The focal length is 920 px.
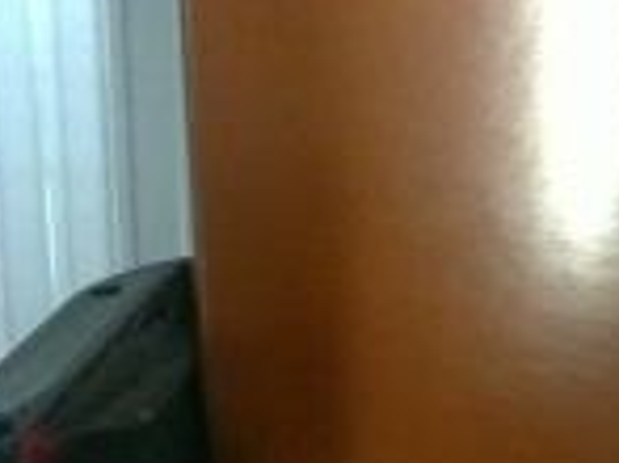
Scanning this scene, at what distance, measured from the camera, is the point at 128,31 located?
0.513 feet

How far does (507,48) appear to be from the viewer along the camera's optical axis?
73mm

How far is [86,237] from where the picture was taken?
15.9cm

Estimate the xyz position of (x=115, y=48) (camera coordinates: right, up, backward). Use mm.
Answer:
(-30, 29, -157)

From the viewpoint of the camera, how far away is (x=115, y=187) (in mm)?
159

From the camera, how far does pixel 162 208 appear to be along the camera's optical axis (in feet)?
0.52

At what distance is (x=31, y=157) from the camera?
0.16m

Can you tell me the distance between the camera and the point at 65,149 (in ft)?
0.52

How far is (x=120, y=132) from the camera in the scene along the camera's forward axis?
158 millimetres
